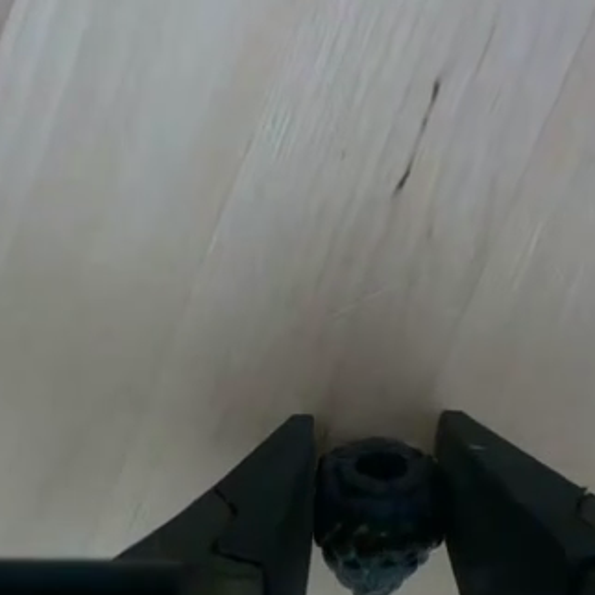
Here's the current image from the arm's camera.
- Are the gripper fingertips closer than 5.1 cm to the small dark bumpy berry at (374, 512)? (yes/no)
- Yes.
